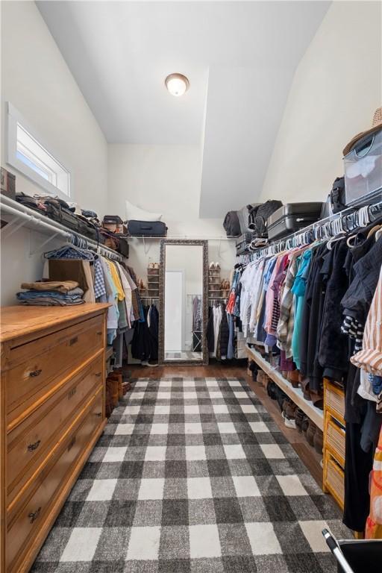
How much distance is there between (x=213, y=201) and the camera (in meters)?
3.50

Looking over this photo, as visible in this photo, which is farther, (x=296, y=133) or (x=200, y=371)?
(x=200, y=371)

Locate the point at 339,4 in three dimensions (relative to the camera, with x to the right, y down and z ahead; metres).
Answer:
(1.09, -2.06, 1.72)

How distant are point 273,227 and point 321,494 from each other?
1864mm

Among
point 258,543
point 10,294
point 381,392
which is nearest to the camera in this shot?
point 381,392

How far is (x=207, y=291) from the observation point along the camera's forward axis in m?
3.52

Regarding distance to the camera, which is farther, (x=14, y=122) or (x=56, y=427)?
(x=14, y=122)

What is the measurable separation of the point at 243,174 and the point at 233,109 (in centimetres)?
79

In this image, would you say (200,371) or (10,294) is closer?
(10,294)

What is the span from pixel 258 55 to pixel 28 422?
10.7 ft

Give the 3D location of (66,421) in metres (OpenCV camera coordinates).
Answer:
(-0.64, 0.69, 1.21)

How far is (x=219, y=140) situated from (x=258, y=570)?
11.4 ft

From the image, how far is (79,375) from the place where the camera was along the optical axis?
1.35 metres

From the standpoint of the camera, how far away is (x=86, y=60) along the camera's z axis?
2.27m

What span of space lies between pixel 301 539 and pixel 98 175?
3.86m

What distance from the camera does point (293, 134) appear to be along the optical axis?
2.43 m

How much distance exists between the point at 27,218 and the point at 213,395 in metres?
2.23

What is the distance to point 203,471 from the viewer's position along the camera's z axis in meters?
1.44

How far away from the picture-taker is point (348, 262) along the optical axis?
1.02 metres

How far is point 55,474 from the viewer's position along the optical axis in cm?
110

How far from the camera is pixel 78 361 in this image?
135 centimetres

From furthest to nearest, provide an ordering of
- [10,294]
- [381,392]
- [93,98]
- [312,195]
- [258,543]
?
[93,98] → [312,195] → [10,294] → [258,543] → [381,392]

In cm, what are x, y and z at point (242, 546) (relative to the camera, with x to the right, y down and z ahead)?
(22, 114, 103)
